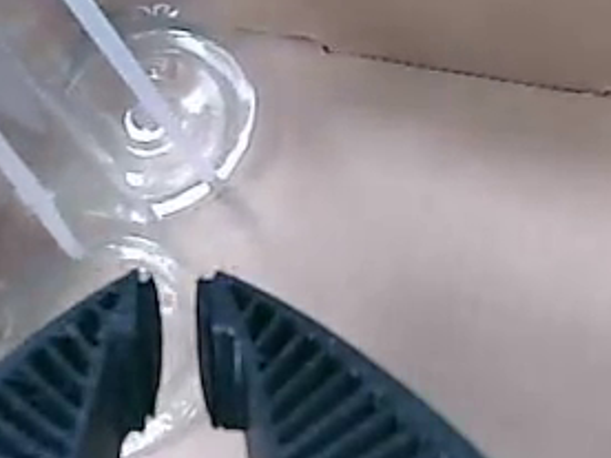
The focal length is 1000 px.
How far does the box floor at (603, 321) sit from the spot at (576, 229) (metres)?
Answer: 0.015 m
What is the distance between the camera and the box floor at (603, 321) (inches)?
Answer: 5.8 in
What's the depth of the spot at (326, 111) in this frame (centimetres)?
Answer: 16.6 cm
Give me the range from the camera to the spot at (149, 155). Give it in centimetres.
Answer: 16.7 cm
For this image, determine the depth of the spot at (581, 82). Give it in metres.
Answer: 0.156 m
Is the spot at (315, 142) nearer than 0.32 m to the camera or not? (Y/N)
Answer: Y
